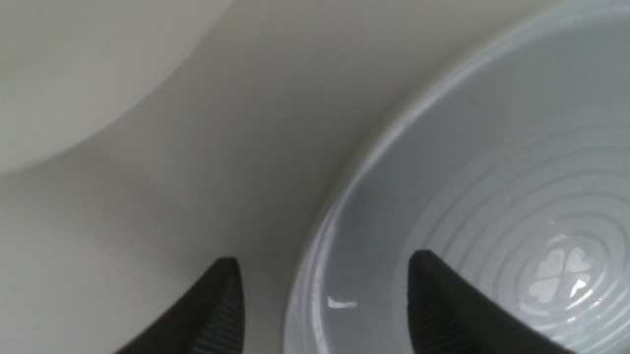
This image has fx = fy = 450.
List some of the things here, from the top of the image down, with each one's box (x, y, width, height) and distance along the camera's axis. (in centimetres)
- white round object: [0, 0, 230, 173]; 9.7 cm
- white round object: [284, 1, 346, 353]; 12.4 cm

